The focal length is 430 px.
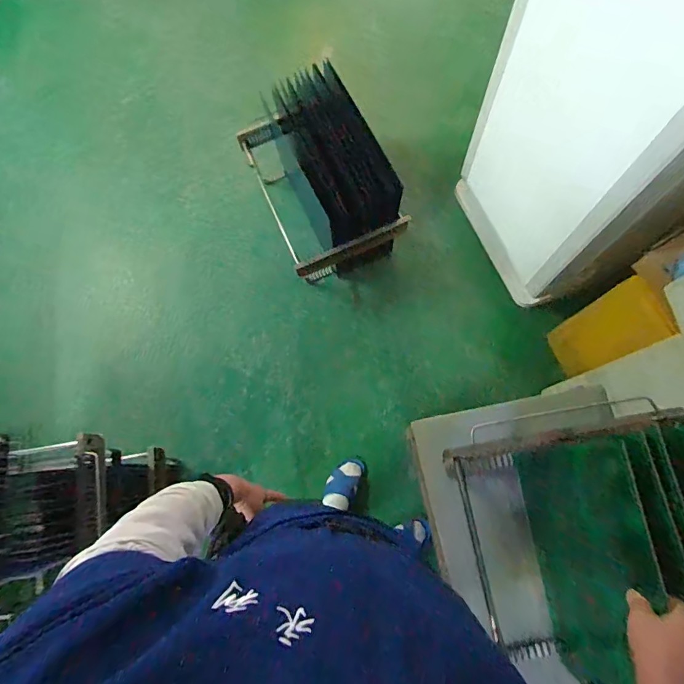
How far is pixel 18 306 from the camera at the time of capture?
5.806ft

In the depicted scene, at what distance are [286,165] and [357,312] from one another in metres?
0.817

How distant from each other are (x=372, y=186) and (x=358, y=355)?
1.982ft

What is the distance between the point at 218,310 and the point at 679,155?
1500 mm

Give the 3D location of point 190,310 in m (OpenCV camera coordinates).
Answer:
(-0.621, -0.130, 1.758)

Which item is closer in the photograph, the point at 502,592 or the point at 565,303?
the point at 502,592

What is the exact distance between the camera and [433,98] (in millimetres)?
2093

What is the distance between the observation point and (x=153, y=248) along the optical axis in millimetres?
1867

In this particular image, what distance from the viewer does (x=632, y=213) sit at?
3.404 feet

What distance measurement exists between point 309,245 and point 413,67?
124.8 cm

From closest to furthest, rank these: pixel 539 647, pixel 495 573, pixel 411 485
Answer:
pixel 539 647 < pixel 495 573 < pixel 411 485

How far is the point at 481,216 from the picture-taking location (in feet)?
5.568

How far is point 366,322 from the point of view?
5.415 ft

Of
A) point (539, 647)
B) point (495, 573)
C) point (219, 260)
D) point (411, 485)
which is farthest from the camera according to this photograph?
point (219, 260)

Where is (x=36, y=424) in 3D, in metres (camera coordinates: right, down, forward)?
(-1.092, 0.294, 1.534)

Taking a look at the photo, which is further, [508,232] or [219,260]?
[219,260]

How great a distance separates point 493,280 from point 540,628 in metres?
1.301

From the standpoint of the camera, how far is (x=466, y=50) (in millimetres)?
2138

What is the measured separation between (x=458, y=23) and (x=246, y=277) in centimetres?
183.1

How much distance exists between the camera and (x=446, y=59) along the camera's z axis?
2.189 m

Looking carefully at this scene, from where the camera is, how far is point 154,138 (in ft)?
7.135

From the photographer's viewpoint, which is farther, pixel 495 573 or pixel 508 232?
pixel 508 232

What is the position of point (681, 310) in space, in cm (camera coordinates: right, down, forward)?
(59.9, -5.5, 75.6)
